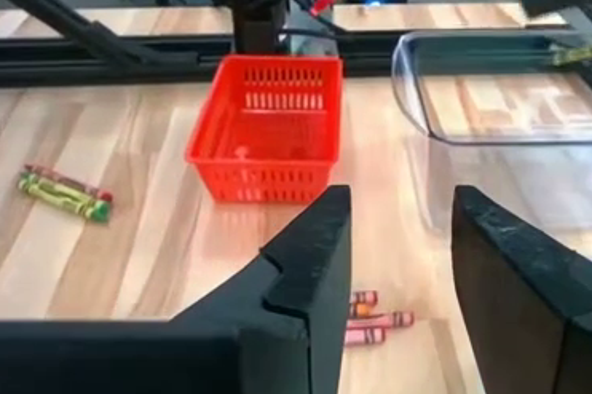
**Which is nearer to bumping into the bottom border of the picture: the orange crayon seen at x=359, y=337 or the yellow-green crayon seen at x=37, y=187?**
the orange crayon

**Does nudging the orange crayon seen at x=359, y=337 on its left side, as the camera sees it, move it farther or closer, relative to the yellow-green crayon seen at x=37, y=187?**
farther

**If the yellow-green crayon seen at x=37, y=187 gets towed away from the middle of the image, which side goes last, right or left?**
right

